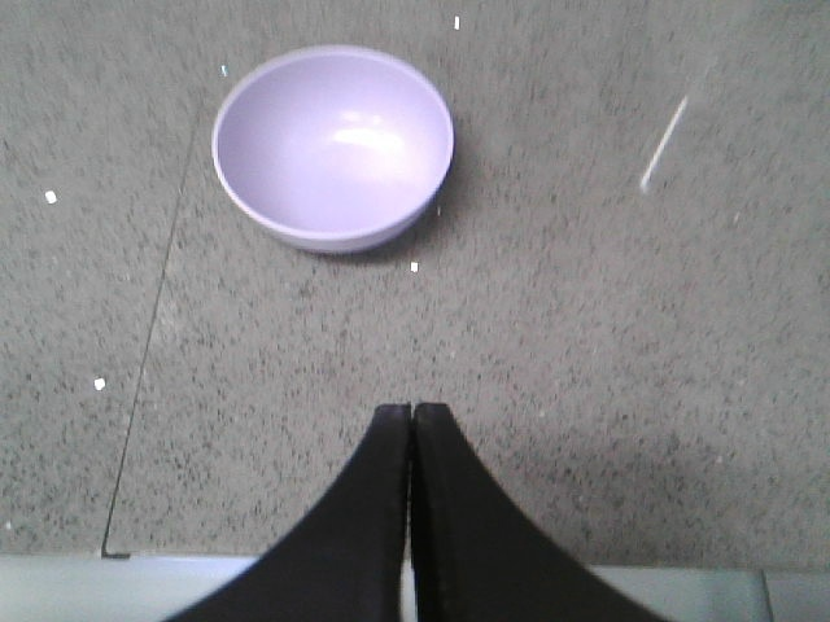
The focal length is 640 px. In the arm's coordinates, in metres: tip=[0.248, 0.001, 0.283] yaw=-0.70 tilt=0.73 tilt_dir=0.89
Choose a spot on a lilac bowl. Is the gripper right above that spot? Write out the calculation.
Lilac bowl: pixel (332, 136)
Where the gripper would land: (409, 506)
Offset right in the picture ≈ -0.052 m
Offset up in the picture ≈ 0.222 m
Picture right, in the arm's axes = (cos(yaw), sin(yaw)) = (cos(-0.70), sin(-0.70)) = (0.765, -0.644)
Picture up, in the arm's axes = (-sin(yaw), cos(yaw)) = (0.644, 0.765)
Move = offset right × picture right + offset up × picture up = -0.052 × (0.765, -0.644) + 0.222 × (0.644, 0.765) = (0.103, 0.203) m
Goal = tip + move = (0.248, 0.001) + (0.103, 0.203) = (0.351, 0.204) m
Length of the move = √(0.103² + 0.203²) = 0.228 m
Lined up (within 0.02 m)? 0.228 ≥ 0.02, so no
